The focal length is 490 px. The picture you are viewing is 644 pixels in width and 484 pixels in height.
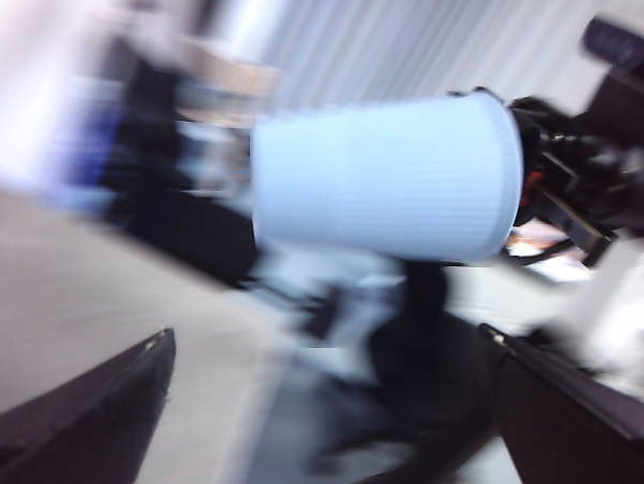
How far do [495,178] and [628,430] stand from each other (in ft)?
0.50

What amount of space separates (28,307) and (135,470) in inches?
25.62

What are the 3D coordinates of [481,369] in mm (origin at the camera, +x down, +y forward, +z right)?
(33, 128, 42)

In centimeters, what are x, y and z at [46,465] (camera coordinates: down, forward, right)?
(3.7, 8.1, -4.5)

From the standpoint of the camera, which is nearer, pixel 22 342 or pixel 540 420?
pixel 540 420

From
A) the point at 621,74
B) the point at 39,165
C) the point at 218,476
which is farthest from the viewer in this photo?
the point at 39,165

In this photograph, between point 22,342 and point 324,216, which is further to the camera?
point 22,342

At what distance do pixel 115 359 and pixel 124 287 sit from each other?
0.72 m

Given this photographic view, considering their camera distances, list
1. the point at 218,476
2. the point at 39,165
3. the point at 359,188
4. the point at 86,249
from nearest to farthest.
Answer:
the point at 359,188 < the point at 218,476 < the point at 86,249 < the point at 39,165

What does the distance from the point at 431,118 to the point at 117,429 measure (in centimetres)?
18.5

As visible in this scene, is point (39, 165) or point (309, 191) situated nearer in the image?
point (309, 191)

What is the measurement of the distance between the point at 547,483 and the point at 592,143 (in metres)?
0.24

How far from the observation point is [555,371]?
0.10m

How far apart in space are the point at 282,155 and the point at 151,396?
139mm

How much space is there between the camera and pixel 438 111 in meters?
0.23

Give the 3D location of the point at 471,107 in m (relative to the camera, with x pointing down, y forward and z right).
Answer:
(-0.064, 0.232, 0.071)

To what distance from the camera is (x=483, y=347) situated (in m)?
0.13

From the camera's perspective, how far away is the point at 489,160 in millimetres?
217

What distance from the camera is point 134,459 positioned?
109 mm

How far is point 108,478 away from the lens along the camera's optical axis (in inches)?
3.89

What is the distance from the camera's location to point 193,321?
0.79 metres

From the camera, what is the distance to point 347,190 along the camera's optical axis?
0.22 m

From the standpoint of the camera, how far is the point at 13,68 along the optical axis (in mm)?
1003
